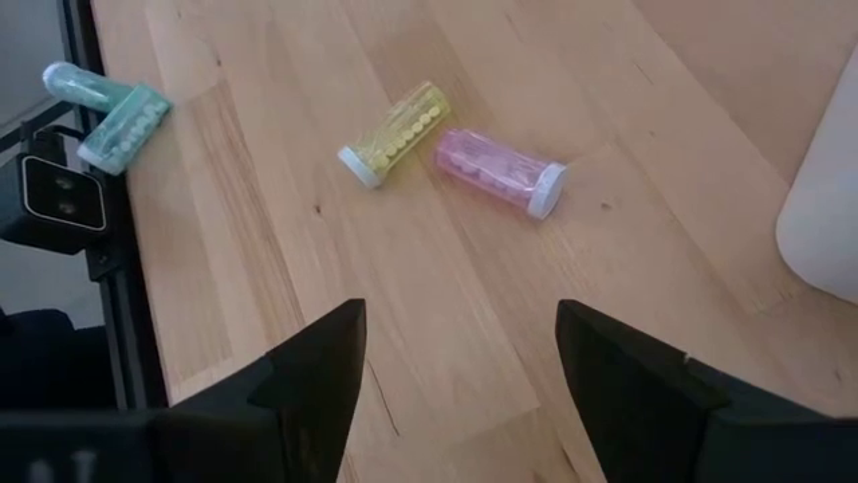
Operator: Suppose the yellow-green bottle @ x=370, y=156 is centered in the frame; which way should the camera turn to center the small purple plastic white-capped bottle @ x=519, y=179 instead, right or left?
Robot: Right.
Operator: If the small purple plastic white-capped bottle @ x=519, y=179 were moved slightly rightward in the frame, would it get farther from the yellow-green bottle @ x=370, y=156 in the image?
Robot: Yes.
